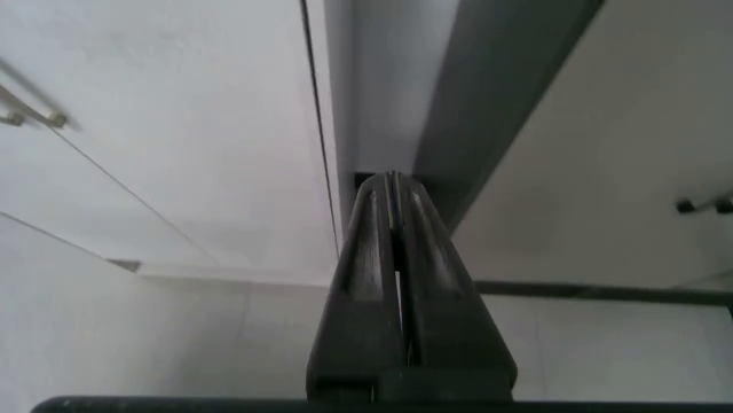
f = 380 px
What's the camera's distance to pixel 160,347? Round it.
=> 0.92 m
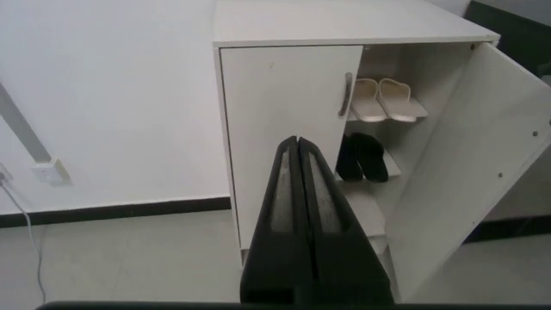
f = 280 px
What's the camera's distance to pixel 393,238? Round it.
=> 0.95 m
